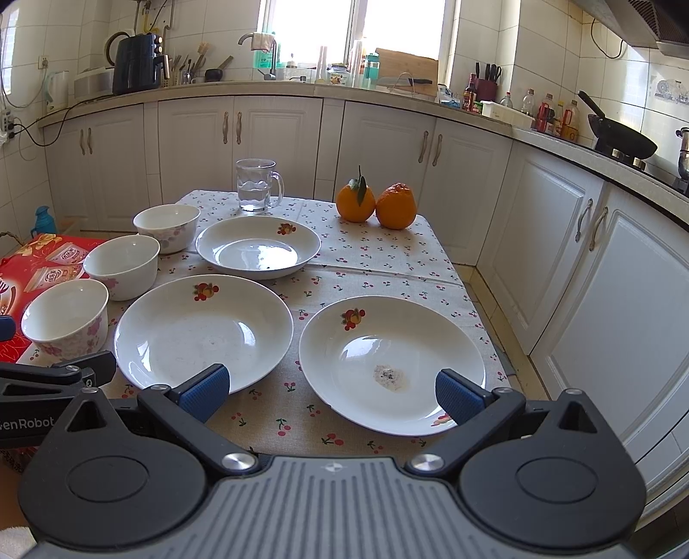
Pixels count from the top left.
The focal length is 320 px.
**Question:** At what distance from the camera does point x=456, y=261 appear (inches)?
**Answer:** Its depth is about 59.7 inches.

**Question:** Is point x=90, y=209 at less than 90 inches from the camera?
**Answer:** yes

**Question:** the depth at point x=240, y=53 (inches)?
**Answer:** The depth is 52.6 inches.

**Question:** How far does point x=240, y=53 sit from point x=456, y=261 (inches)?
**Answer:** I get 64.1 inches.

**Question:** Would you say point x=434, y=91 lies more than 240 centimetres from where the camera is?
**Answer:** no

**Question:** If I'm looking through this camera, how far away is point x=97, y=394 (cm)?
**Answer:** Approximately 6.9 centimetres.

